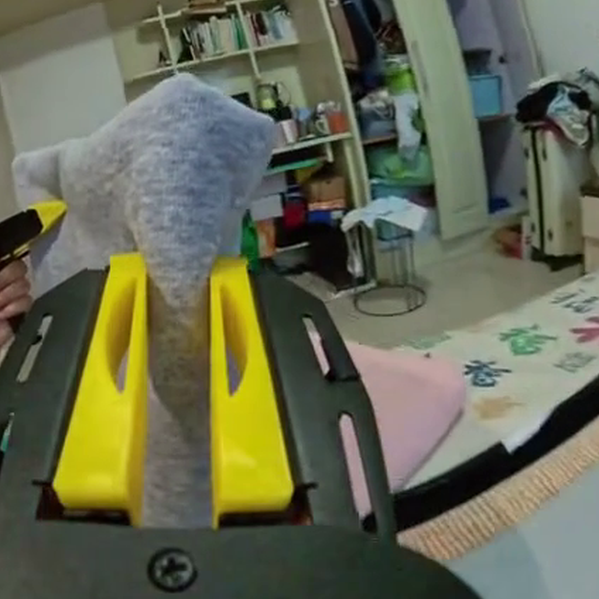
Prompt: Give me the depth of the spot at pixel x=522, y=380.
A: 0.29m
B: 0.46m
C: 0.72m
Response: C: 0.72m

Prompt: Next: the spot at pixel x=78, y=452 or the spot at pixel x=222, y=65, which is closer to the camera?
A: the spot at pixel x=78, y=452
B: the spot at pixel x=222, y=65
Response: A: the spot at pixel x=78, y=452

Prompt: Compare the spot at pixel x=10, y=404 with the spot at pixel x=476, y=147: which one is closer to the camera?
A: the spot at pixel x=10, y=404
B: the spot at pixel x=476, y=147
Response: A: the spot at pixel x=10, y=404

Prompt: Find the real distance, not the image one, between the spot at pixel x=401, y=253 and the spot at pixel x=476, y=147.
A: 1.96m
B: 0.90m
Response: B: 0.90m

Prompt: If I'm looking through this camera, how far away is the spot at pixel x=401, y=253?
A: 1.82m
B: 1.26m
C: 2.62m
D: 0.87m
Response: C: 2.62m

Prompt: What is the distance between the spot at pixel x=78, y=452 and the spot at pixel x=222, y=65, measured point to point?
A: 2.98m
B: 2.02m
Response: A: 2.98m

